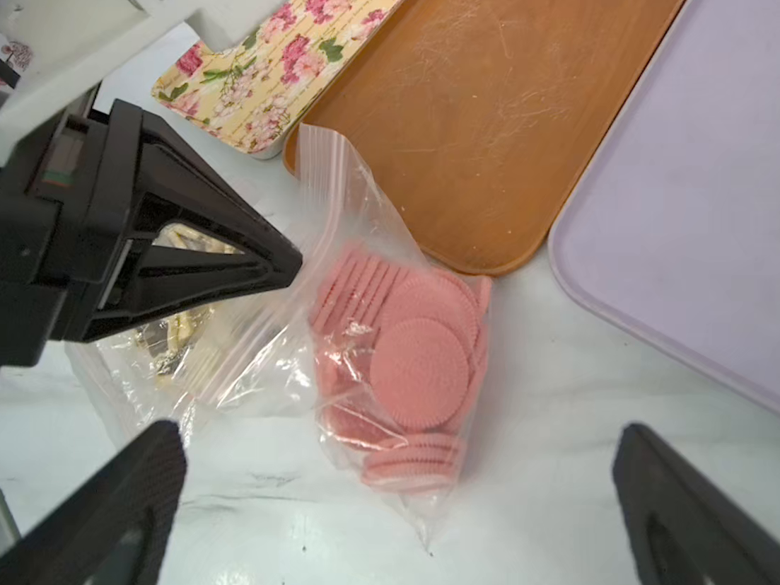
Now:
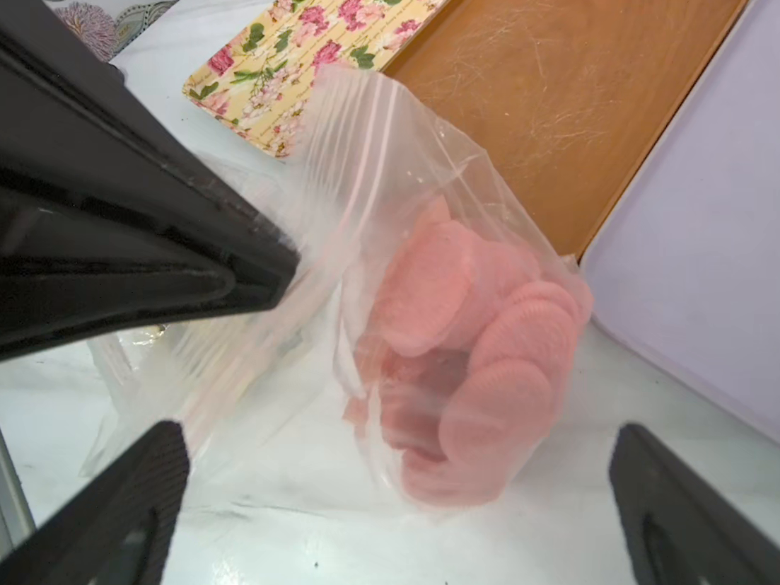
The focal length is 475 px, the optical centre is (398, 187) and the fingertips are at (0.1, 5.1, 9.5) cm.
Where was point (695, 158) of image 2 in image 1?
[655, 126]
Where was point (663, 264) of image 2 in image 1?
[628, 230]
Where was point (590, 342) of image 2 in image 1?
[562, 310]
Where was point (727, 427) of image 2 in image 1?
[692, 381]
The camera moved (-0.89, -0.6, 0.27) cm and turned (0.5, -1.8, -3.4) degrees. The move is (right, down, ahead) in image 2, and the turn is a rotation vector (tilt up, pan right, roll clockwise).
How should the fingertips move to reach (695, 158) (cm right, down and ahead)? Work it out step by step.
Same point in image 1: (655, 126)
Lens distortion: small
With the camera's turn undone = (655, 126) rotated by (-0.5, 1.8, 3.4) degrees = (677, 145)
Parallax in x = 677 − 695 = -18 px
Pixels from centre = 677 − 398 = 279 px
Depth = (focal length × move right − pixels from centre × move ahead) ÷ parallax = (475 × (-0.89) − 279 × 0.27) ÷ (-18) = (-422.75 − 75.33) ÷ (-18) = -498.08 ÷ (-18) = 27.7 cm
Right of the camera = (x − centre x) × depth ÷ focal length = (695 − 398) × 27.7 ÷ 475 = 17.3 cm
Down from the camera = (y − centre y) × depth ÷ focal length = (158 − 187) × 27.7 ÷ 475 = -1.7 cm
Offset = (right, down, depth) − fingertips = (17.3, -1.7, 27.7) − (0.1, 5.1, 9.5) = (17.2, -6.8, 18.2) cm
Between the fingers? no
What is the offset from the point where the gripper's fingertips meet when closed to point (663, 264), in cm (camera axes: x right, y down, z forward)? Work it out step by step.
Same point in image 1: (628, 230)
Lens distortion: small
With the camera's turn undone = (628, 230) rotated by (-0.5, 1.8, 3.4) degrees = (644, 249)
Parallax in x = 644 − 663 = -19 px
Pixels from centre = 644 − 398 = 246 px
Depth = (focal length × move right − pixels from centre × move ahead) ÷ parallax = (475 × (-0.89) − 246 × 0.27) ÷ (-19) = (-422.75 − 66.42) ÷ (-19) = -489.17 ÷ (-19) = 25.7 cm
Right of the camera ≈ 14.4 cm
Down from the camera ≈ 3.9 cm
Offset = (right, down, depth) − fingertips = (14.4, 3.9, 25.7) − (0.1, 5.1, 9.5) = (14.3, -1.2, 16.2) cm
Between the fingers? no
